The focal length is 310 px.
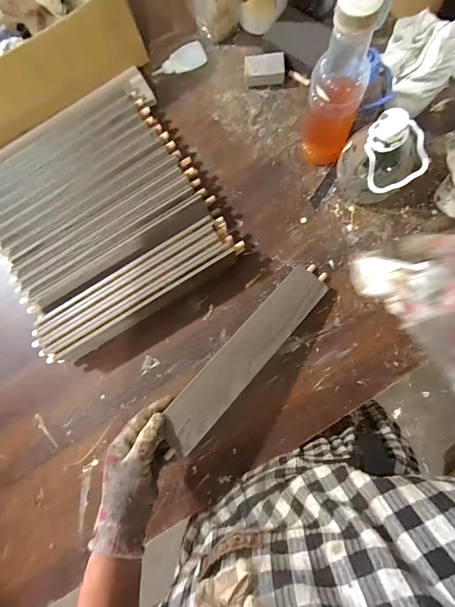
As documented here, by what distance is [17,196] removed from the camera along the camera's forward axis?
18.26 inches

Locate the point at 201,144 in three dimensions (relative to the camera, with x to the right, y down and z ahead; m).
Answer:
(-0.042, -0.255, 0.494)

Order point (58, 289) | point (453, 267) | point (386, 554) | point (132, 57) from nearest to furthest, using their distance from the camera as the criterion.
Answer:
point (386, 554) < point (453, 267) < point (58, 289) < point (132, 57)

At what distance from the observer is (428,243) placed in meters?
0.298

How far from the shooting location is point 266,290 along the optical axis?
0.453 m

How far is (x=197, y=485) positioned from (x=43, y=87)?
638mm

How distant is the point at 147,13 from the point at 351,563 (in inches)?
28.98

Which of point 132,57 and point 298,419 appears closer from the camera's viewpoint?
point 298,419

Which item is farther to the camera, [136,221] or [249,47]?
[249,47]

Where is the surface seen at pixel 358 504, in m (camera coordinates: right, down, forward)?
(0.096, 0.148, 0.228)

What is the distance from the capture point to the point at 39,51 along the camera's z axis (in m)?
0.425

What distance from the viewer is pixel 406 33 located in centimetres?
39.8

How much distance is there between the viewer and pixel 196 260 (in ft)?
1.395

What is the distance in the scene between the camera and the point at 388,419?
0.507 meters

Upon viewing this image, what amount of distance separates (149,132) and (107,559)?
516 millimetres

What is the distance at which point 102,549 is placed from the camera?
0.955 ft

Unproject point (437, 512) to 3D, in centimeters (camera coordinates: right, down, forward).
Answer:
(13.2, 13.2, 19.5)

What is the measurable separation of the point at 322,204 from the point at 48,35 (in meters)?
0.435

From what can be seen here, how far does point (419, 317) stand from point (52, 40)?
0.573 metres

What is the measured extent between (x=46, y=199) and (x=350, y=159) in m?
0.433

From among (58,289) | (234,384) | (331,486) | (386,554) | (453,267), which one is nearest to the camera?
(386,554)

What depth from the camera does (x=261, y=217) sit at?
468 millimetres
